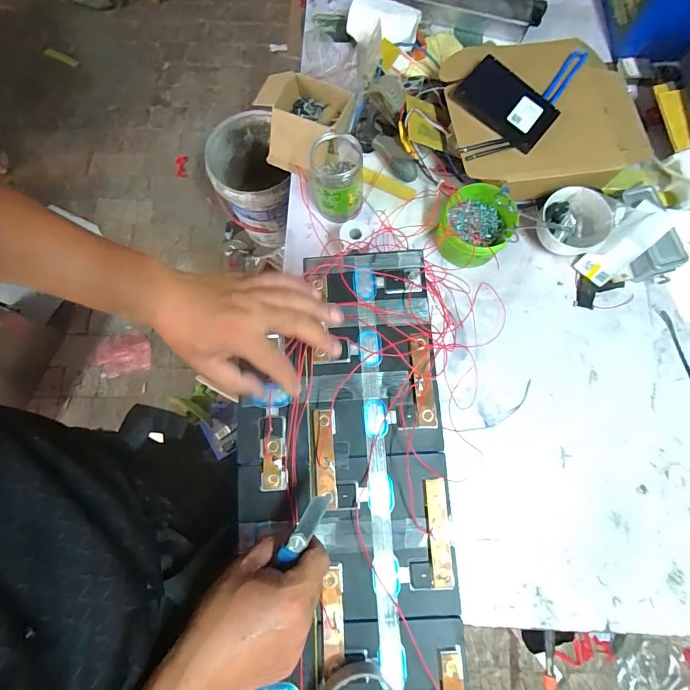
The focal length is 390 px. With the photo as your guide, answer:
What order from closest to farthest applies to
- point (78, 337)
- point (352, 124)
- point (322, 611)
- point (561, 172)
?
point (322, 611) < point (561, 172) < point (352, 124) < point (78, 337)

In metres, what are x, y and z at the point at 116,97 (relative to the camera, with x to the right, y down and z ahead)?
(-1.051, -1.134, 1.780)

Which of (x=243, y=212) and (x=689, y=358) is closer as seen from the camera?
(x=689, y=358)

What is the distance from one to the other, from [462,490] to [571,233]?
47.5 centimetres

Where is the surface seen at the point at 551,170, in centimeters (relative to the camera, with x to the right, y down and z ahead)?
(34.3, -28.9, 64.3)

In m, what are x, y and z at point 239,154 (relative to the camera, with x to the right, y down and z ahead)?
(-0.375, -0.673, 1.372)

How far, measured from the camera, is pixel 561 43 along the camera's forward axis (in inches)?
27.30

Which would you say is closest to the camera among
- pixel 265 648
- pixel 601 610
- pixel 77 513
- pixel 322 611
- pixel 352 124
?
pixel 77 513

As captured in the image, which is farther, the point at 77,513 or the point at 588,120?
the point at 588,120

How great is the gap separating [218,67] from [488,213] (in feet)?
5.67

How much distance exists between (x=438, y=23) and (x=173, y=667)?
3.580 feet

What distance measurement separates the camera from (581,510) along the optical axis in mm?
608

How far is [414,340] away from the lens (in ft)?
1.45

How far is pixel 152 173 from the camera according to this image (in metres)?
1.60

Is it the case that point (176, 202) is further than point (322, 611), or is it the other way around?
point (176, 202)

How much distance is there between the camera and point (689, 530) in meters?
0.59

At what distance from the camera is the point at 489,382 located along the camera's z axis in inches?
24.90

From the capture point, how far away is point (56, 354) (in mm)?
1402

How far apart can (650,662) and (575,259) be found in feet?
4.30

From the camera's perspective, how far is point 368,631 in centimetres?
38.9

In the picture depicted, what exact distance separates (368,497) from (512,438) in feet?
1.04

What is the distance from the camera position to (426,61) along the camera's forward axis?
76.1 centimetres

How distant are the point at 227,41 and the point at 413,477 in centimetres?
218.4
